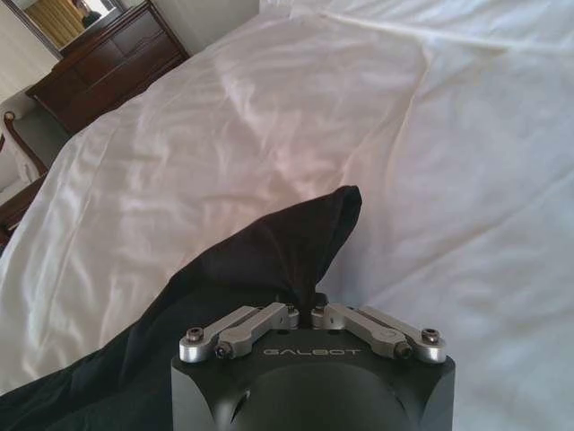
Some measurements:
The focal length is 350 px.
Camera distance of the white bed at (448, 180)? 30.0 centimetres.
dist the point at (92, 42) to the white bed at (448, 180)? 302.2 centimetres.
Depth estimate for the point at (126, 135), please. 102.5 centimetres.
Answer this for the image: the point at (410, 129) closer to the camera than the point at (92, 42)? True or false? True.
The point at (183, 135) and the point at (115, 269): distance? 34.3 centimetres.
